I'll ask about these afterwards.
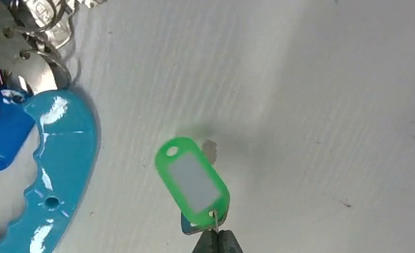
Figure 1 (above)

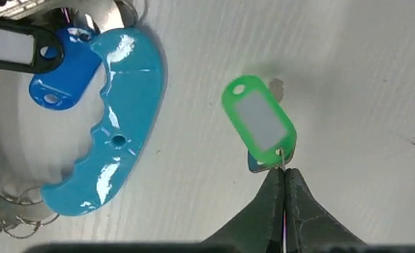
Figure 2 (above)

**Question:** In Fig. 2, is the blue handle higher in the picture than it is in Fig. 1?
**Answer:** yes

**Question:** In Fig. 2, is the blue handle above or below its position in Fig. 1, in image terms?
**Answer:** above

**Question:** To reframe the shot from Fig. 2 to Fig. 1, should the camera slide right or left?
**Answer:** right

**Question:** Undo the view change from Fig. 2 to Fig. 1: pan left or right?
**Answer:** left

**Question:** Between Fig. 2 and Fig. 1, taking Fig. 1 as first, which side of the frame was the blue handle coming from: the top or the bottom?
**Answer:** the bottom

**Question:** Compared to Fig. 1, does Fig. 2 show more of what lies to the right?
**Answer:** no

